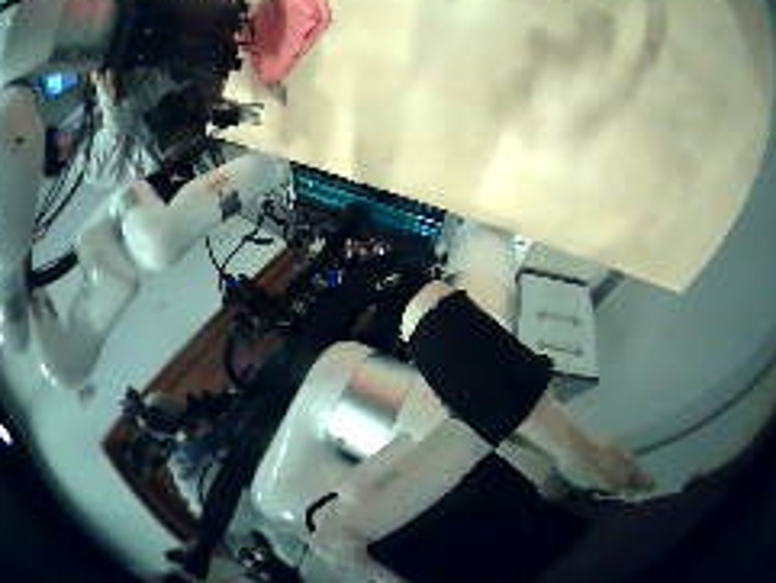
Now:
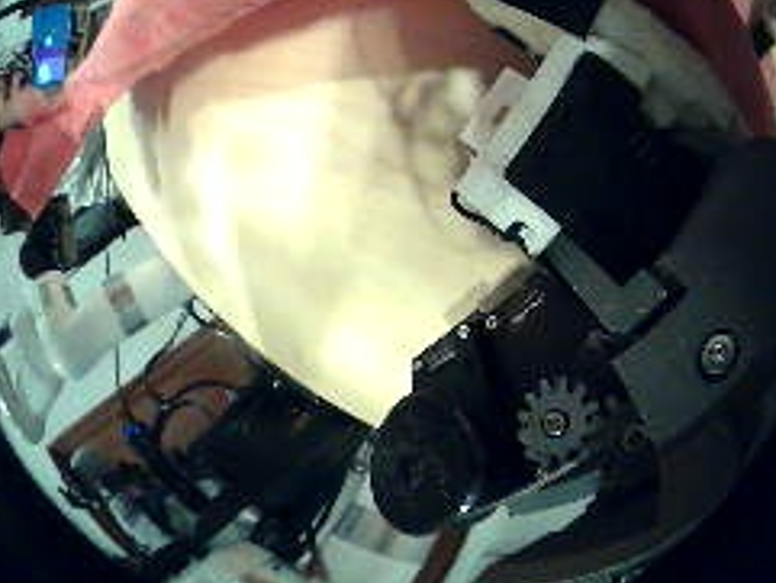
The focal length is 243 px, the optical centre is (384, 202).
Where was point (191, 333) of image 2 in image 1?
hidden
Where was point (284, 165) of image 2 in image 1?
[399, 8]
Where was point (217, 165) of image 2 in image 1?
[346, 24]
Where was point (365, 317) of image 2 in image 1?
[444, 77]
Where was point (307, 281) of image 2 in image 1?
[409, 69]
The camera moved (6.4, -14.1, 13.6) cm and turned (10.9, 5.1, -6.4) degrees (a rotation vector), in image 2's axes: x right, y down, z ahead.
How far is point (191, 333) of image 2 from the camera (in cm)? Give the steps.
Match in image 1: hidden, so can't triangulate
Depth by eye ≈ 117.3 cm
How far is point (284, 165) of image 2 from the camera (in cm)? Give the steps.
Match in image 1: (399, 8)
Lens distortion: too large to triangulate
Depth by eye ≈ 11.3 cm
